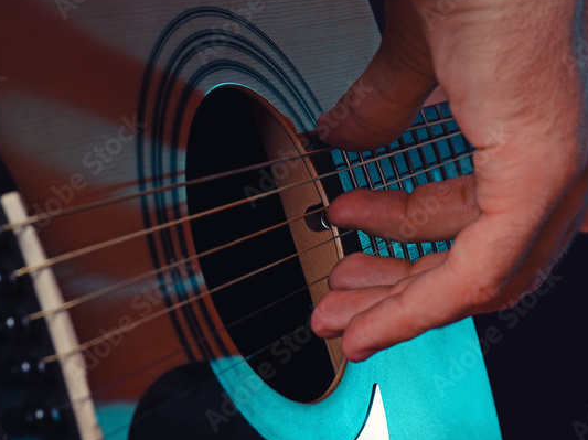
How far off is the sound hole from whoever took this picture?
13.3 inches

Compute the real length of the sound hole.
3.9 inches

